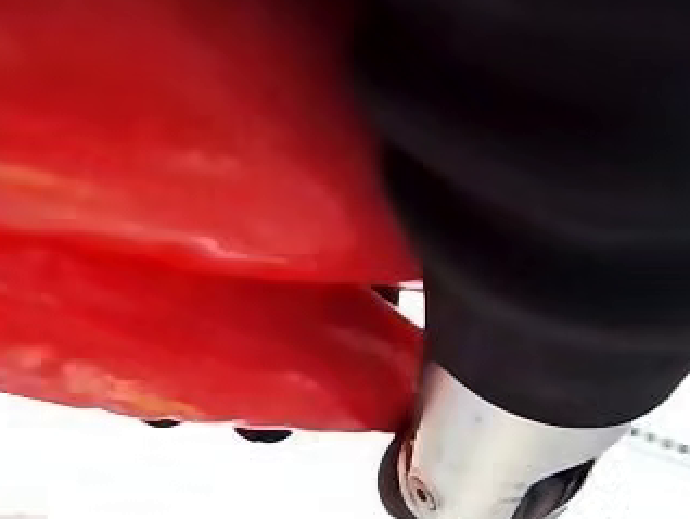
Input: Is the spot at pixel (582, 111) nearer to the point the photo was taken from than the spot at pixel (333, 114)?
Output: Yes.
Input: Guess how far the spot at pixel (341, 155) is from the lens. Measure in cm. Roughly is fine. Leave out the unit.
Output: 10
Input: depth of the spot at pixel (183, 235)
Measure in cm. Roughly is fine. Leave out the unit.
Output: 10
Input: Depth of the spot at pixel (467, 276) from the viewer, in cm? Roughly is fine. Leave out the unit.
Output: 9
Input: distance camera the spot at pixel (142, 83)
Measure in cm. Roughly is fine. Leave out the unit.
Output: 9
